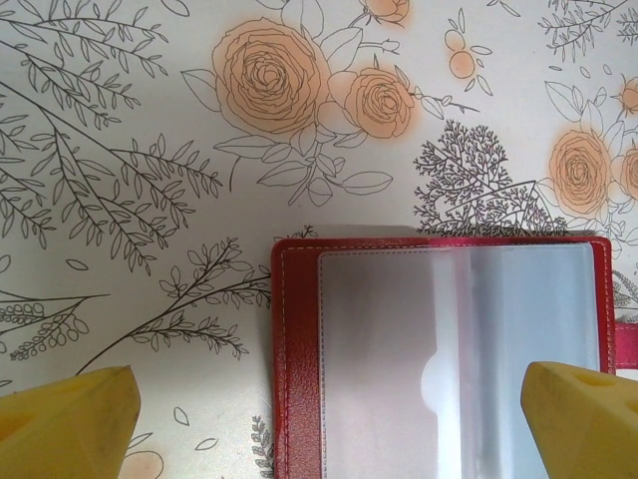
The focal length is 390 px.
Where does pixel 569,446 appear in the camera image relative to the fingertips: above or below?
below

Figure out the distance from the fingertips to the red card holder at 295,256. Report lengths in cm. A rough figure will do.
4

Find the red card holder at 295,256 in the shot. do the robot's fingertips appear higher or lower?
lower

